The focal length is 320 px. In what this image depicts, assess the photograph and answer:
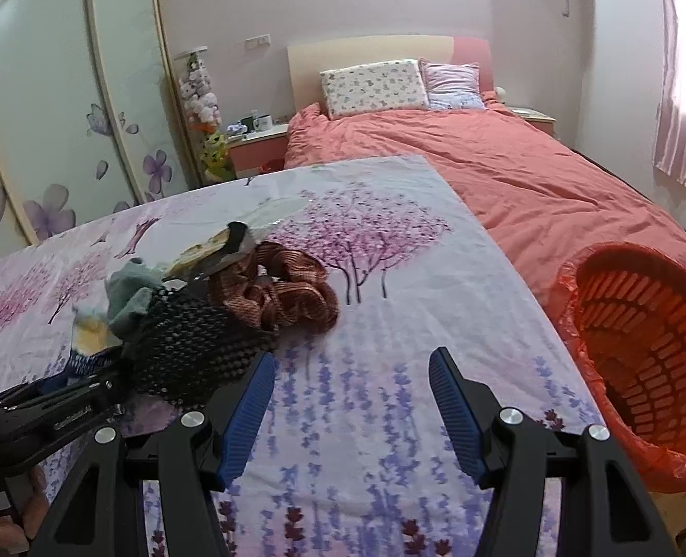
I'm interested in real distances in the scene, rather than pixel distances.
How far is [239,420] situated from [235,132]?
2.092 m

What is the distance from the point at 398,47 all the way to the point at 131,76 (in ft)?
5.591

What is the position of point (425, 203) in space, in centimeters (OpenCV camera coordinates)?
(9.0, -8.2, 33.7)

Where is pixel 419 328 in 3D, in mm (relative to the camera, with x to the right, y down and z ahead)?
(51, 33, 206)

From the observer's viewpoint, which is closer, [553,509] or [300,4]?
[553,509]

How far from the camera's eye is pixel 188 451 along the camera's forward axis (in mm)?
62

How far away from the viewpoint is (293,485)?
136mm

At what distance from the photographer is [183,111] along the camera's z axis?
1.829 m

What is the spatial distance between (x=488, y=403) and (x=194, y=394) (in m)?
0.173

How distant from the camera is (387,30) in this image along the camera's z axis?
169.0 centimetres

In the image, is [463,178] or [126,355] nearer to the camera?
[126,355]

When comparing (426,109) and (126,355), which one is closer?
(126,355)

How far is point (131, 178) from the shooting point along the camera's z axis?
4.499 feet

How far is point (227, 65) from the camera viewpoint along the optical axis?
174.2cm

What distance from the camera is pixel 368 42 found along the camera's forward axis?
168.9 cm

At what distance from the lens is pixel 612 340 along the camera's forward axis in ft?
0.992

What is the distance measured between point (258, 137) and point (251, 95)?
0.446 meters

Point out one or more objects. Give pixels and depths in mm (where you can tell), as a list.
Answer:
- orange basket (664, 368)
- pink cover (483, 167): 1051 mm
